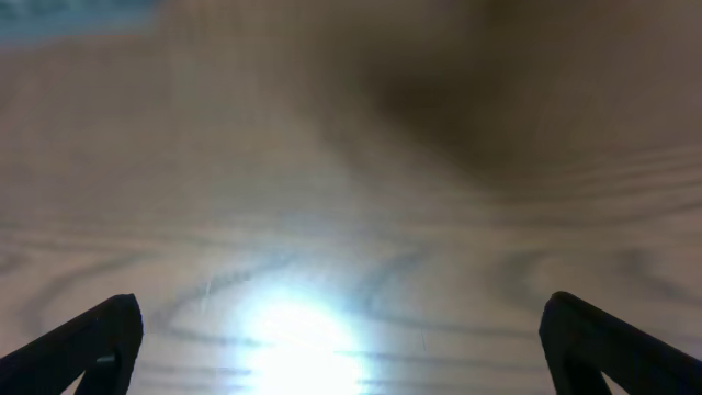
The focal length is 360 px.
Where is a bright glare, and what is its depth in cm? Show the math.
Location: (301, 367)
Edge pixels: (258, 348), (351, 348)
Size in pixels = 351 − 258 = 93 px
Physical size ≈ 6.3 cm
Depth = focal length × physical size ÷ size in pixels = 360 × 6.3 ÷ 93 = 24.4 cm
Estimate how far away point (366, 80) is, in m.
0.234
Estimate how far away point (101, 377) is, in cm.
8.2
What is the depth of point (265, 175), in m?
0.238
